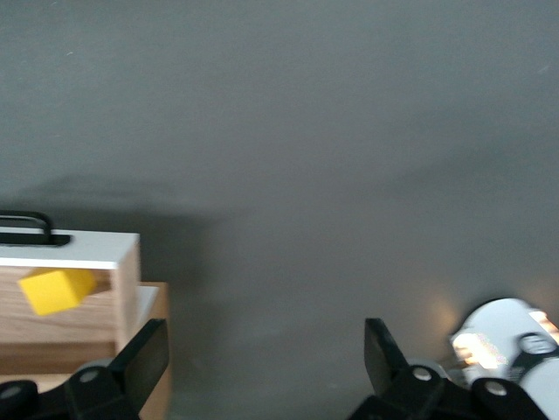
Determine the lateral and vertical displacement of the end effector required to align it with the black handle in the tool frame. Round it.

left by 26cm, up by 2cm

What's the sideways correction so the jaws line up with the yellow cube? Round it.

left by 25cm

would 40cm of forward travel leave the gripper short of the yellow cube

no

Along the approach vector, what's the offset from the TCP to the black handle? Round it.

22cm

